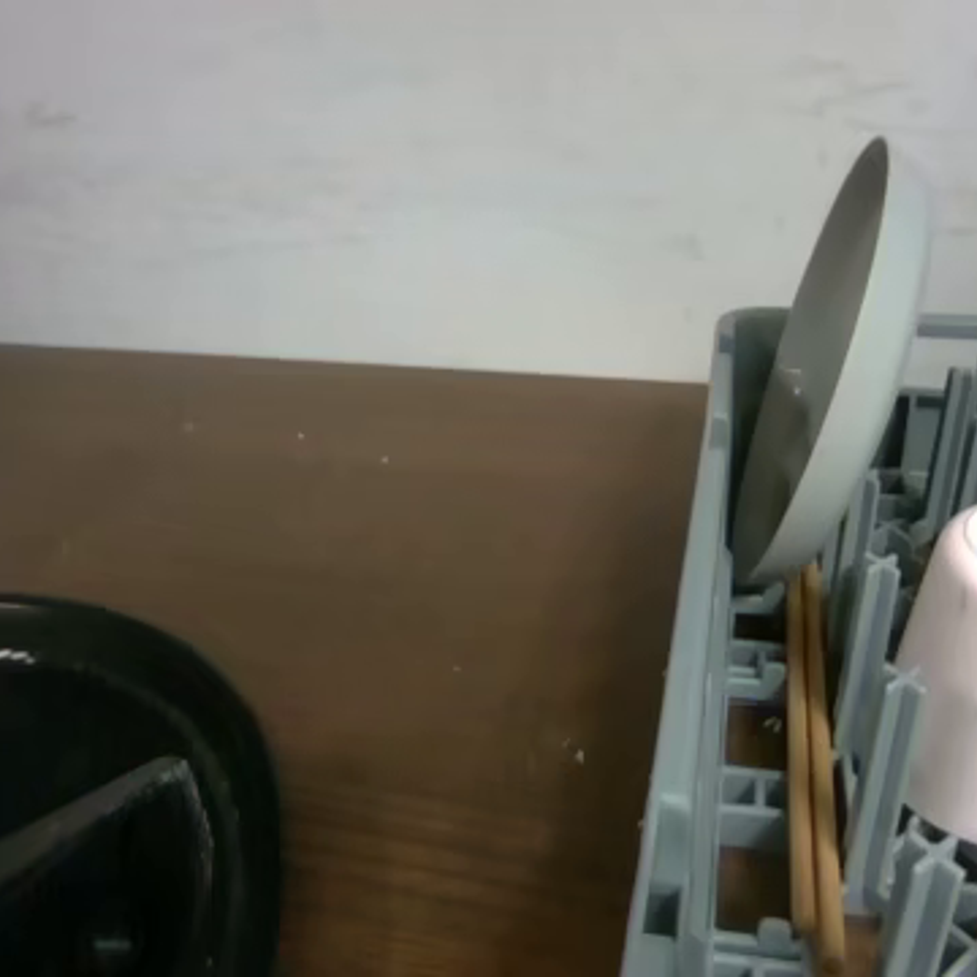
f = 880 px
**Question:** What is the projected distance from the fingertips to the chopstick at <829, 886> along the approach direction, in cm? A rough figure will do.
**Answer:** About 11 cm, forward only.

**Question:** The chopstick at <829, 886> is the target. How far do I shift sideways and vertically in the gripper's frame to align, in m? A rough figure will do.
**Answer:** Go 0.06 m right and 0.13 m down.

